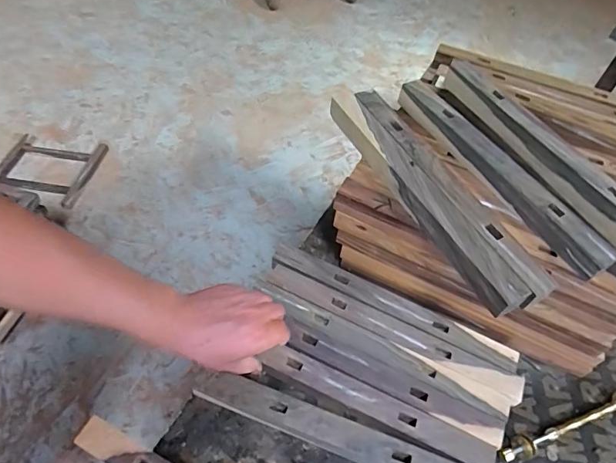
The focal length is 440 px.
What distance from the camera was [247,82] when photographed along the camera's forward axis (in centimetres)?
212.9

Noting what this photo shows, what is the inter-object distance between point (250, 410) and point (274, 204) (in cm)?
121.8

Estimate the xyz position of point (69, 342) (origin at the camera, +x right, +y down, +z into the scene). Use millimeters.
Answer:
(-694, 322, 1258)

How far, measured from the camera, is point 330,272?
580 millimetres

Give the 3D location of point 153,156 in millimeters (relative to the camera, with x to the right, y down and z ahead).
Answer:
(-621, -302, 1741)

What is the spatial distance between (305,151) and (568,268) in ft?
4.807

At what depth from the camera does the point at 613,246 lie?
454mm

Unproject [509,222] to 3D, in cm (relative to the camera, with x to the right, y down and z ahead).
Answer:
(23.2, -1.0, 50.3)

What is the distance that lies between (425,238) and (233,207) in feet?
3.968

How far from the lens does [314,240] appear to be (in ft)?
2.103

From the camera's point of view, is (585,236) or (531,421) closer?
(585,236)

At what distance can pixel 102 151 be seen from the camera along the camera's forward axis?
1740 mm

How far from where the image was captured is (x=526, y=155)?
0.520 m

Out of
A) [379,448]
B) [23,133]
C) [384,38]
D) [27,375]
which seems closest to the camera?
[379,448]

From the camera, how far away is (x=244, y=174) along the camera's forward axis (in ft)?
5.654

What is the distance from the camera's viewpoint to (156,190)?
163.1 centimetres

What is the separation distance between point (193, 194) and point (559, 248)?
1.386 metres

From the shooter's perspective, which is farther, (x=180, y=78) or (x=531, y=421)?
(x=180, y=78)

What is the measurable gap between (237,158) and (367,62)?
104.2 cm

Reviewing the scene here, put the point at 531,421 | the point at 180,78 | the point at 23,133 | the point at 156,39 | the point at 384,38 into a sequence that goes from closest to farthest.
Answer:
the point at 531,421, the point at 23,133, the point at 180,78, the point at 156,39, the point at 384,38

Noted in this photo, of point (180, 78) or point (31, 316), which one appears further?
point (180, 78)

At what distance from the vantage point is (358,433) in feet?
1.494

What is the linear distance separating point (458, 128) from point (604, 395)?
375 millimetres
